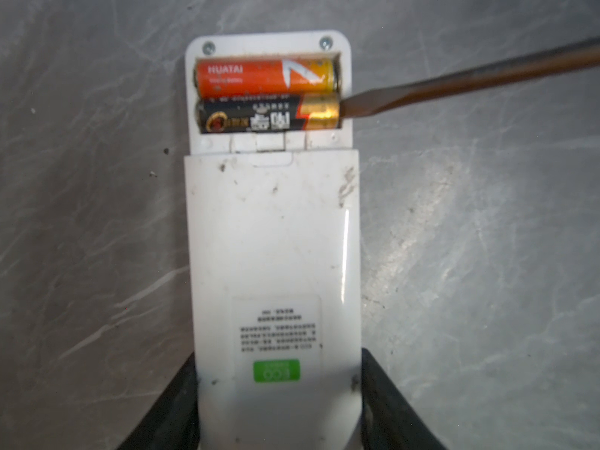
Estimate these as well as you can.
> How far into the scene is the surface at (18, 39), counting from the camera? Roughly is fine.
0.09 m
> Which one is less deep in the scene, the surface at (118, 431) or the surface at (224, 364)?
The surface at (224, 364)
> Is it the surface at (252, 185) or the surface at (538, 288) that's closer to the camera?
The surface at (252, 185)
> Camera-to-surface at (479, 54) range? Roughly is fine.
0.09 m
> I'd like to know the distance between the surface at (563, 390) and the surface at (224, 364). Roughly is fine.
0.14 m
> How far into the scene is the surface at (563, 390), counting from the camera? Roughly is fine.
0.12 m
